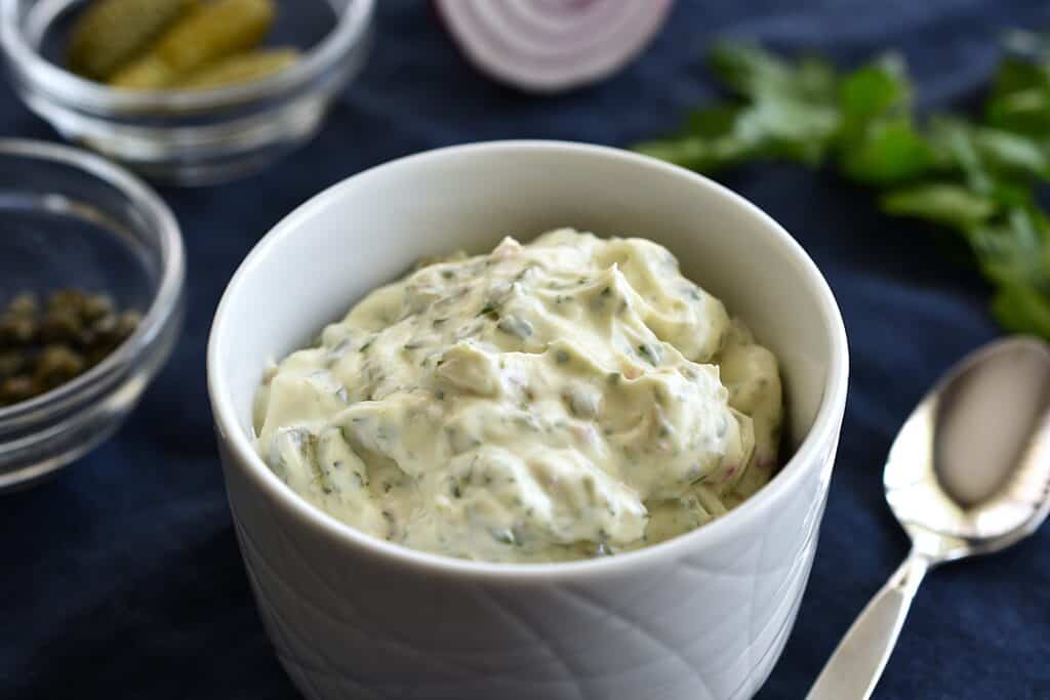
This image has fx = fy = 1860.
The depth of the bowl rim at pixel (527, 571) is 28 cm.
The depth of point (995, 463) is 39 cm.
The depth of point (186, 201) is 49 cm.
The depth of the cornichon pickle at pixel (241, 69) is 50 cm.
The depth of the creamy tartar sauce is 31 cm.
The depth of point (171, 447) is 41 cm.
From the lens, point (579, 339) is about 33 cm away.
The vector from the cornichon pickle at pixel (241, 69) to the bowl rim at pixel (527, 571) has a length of 25 cm.
